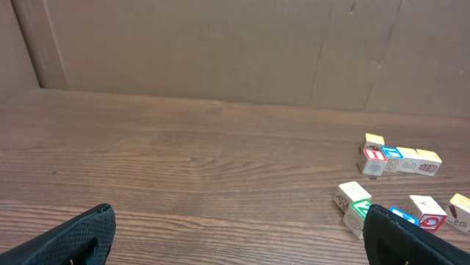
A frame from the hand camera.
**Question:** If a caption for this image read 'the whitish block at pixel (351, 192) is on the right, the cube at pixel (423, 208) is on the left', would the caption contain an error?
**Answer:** yes

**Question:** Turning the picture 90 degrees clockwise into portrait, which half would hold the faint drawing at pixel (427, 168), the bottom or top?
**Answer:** bottom

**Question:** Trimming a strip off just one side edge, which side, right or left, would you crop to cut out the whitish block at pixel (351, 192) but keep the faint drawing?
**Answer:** left

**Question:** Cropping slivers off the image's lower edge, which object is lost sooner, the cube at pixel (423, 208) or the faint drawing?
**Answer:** the cube

